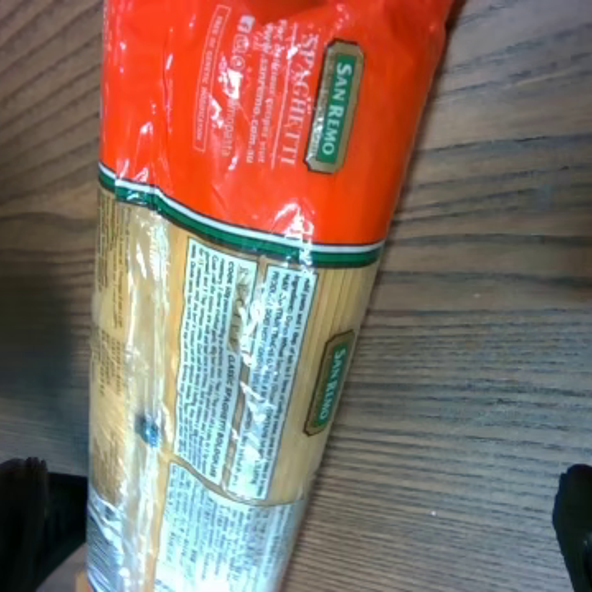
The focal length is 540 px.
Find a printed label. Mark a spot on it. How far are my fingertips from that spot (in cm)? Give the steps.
Where the fingertips would meet: at (301, 489), depth ≈ 9.5 cm
Printed label: at (226, 536), depth ≈ 16.0 cm
Forward = object depth - fingertip depth = 16.0 - 9.5 = 6.5 cm
Right of the fingertips ≈ -2.3 cm
Down from the fingertips ≈ 3.8 cm
Straight-line distance = sqrt(forward^2 + right^2 + down^2) = sqrt(6.5^2 + (-2.3)^2 + 3.8^2) = 7.9 cm
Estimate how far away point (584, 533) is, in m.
0.09
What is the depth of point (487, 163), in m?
0.12
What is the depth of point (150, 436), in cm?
15.2
